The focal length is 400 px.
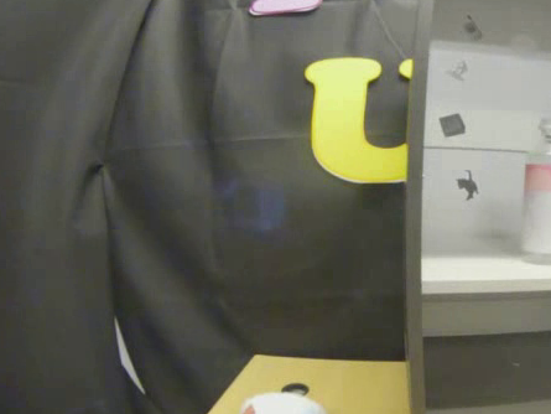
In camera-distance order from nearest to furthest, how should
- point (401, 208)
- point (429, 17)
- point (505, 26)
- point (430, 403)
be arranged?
1. point (429, 17)
2. point (430, 403)
3. point (505, 26)
4. point (401, 208)

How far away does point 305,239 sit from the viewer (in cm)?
89.2

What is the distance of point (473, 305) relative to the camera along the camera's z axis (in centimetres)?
61.4

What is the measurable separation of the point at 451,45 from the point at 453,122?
170 mm

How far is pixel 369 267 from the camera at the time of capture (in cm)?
85.1

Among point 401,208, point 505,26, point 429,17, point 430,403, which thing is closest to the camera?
point 429,17

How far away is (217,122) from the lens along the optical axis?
954 millimetres

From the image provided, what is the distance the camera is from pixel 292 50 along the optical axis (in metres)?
0.915

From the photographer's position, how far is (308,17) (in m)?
0.913

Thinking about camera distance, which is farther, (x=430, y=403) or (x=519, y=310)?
(x=519, y=310)

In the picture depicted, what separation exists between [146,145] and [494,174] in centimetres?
83.7

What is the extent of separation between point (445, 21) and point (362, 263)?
0.594m

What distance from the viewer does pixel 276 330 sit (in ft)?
3.065

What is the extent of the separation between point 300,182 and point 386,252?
0.855 ft

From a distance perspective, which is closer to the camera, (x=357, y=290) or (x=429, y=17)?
(x=429, y=17)

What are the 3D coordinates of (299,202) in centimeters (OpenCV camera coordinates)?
(5.3, -1.0, 89.1)

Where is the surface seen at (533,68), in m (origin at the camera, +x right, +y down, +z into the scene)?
(0.430, -0.307, 0.573)

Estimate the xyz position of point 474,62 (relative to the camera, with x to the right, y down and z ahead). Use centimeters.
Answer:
(32.4, -30.7, 60.7)

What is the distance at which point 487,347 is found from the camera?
1.827ft

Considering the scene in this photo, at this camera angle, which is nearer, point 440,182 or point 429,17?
point 429,17

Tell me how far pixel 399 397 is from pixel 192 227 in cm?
63.8

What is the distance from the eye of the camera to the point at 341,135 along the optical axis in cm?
85.9

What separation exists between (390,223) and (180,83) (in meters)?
0.681
